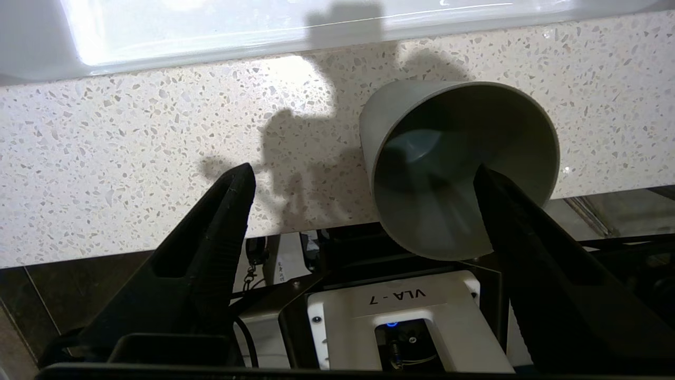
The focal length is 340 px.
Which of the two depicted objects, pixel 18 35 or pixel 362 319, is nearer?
pixel 18 35

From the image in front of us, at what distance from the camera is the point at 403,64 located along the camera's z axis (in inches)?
8.94

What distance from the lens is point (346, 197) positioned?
0.260 metres

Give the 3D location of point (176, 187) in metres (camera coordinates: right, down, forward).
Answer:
(-0.119, -0.004, 0.249)

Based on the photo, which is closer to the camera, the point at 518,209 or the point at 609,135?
the point at 518,209

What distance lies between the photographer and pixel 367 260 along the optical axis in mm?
441

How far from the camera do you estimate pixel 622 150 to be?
25.7cm

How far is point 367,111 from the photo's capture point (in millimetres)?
209

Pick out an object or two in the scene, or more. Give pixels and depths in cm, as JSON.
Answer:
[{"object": "upright grey cup", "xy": [459, 163], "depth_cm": 20.9}]

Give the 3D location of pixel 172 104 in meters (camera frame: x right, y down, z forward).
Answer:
(-0.112, -0.059, 0.228)

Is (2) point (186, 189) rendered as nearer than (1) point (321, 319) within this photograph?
Yes

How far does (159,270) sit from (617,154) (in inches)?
12.28

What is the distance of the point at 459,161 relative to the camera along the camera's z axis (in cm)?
20.9

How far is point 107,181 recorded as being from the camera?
0.243 meters

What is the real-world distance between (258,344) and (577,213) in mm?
1331

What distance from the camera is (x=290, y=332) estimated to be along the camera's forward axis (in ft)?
1.287

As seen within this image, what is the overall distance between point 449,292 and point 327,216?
189 mm

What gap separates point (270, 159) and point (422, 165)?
0.106m
